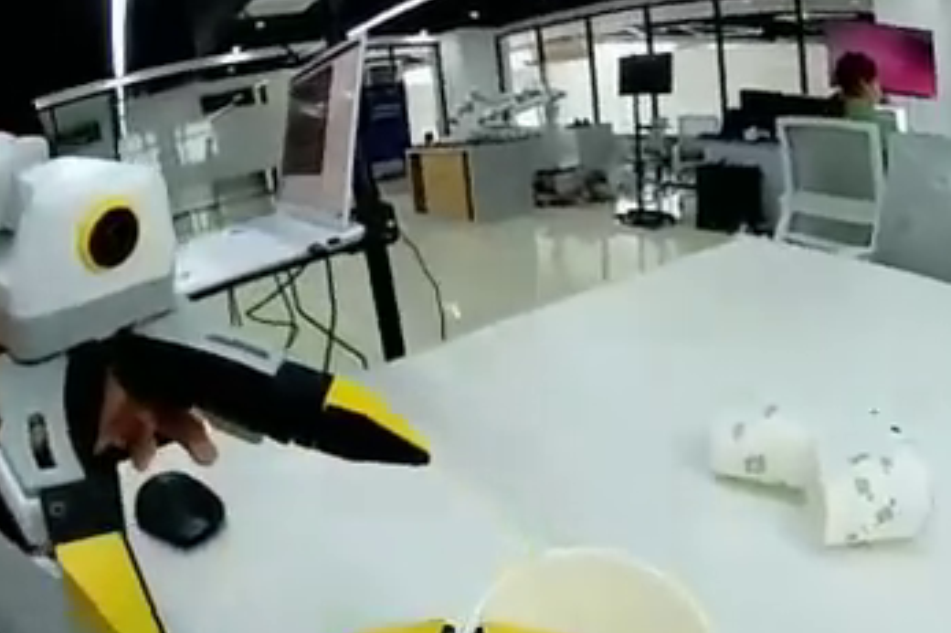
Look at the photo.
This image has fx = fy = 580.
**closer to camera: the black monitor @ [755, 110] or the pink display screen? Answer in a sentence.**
When the black monitor @ [755, 110] and the pink display screen are compared by distance to the camera, the closer is the pink display screen.

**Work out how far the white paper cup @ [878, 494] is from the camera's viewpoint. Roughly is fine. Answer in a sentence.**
The white paper cup @ [878, 494] appears at a camera distance of 297 mm.

